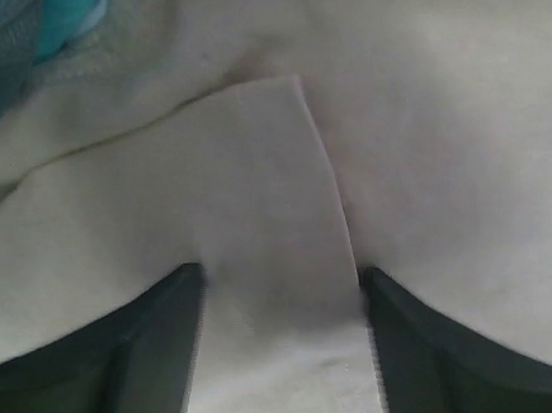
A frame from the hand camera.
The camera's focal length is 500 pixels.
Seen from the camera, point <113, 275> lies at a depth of 0.144 m.
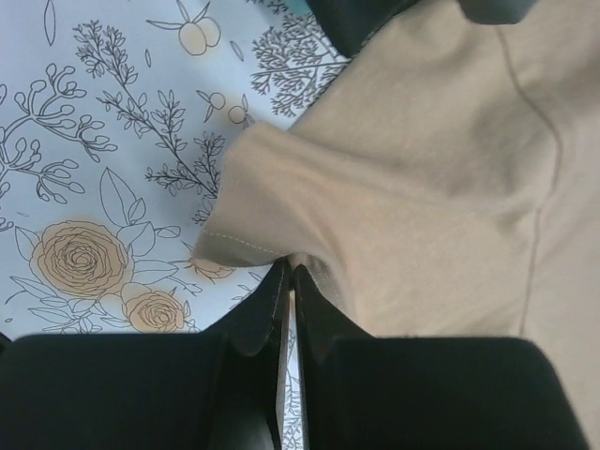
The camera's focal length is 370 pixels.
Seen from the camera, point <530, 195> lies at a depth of 0.176 m.
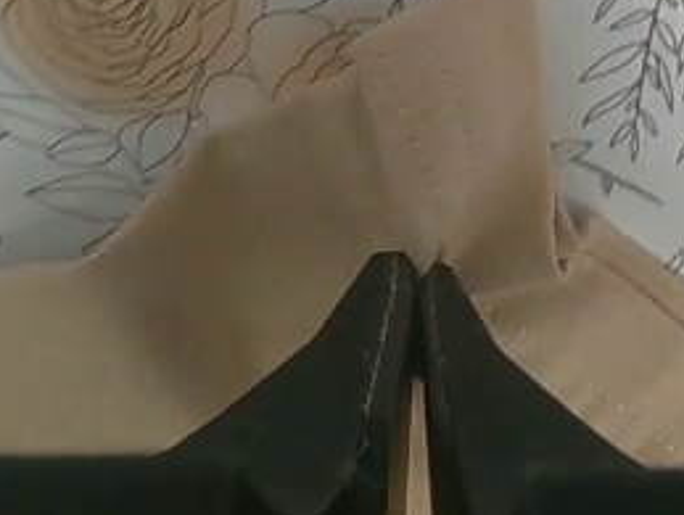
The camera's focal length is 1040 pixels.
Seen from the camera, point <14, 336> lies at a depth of 0.172 m.
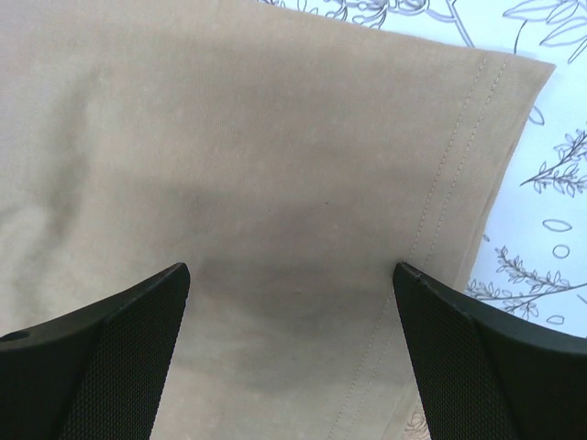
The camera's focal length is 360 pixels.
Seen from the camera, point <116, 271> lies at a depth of 0.172 m.
